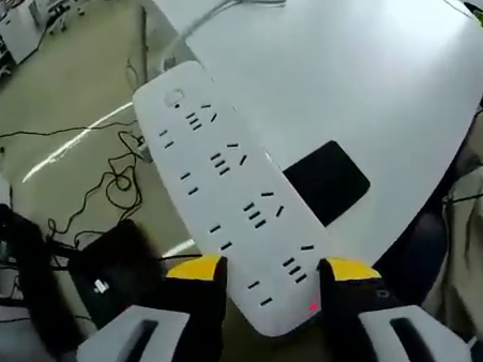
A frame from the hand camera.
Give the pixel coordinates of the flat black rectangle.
(327,181)
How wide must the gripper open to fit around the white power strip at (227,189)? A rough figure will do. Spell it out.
three inches
